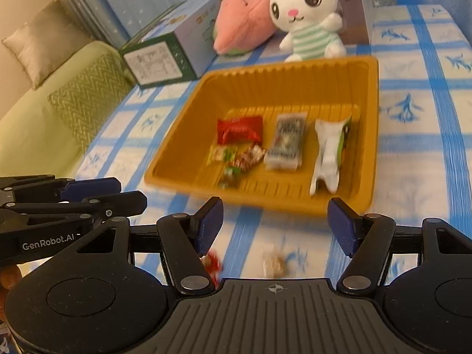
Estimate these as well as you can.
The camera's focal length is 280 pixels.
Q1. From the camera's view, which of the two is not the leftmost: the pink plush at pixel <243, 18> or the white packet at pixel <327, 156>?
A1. the white packet

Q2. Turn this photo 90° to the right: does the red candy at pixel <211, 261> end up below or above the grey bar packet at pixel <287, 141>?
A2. above

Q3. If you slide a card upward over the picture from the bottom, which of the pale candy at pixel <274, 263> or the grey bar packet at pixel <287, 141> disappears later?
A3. the grey bar packet

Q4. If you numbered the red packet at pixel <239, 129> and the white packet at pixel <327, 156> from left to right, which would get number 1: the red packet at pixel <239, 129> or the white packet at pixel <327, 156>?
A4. the red packet

